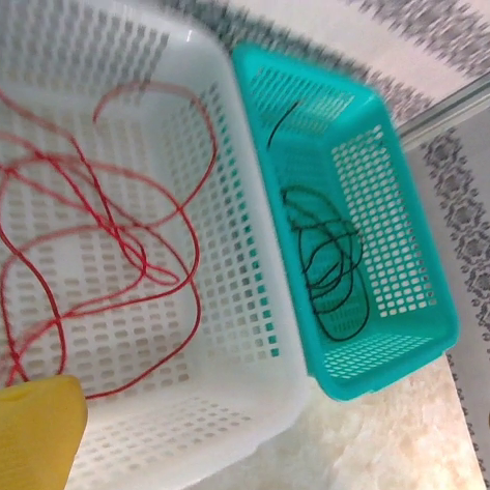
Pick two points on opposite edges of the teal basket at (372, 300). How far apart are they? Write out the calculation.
True span ≈ 34.9 cm
Edge pixels: (315, 68), (392, 382)
Span in the image = sqrt((392 - 315)^2 + (382 - 68)^2) = 323 px
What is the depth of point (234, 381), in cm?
34.3
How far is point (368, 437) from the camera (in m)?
0.492
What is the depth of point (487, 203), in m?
0.675
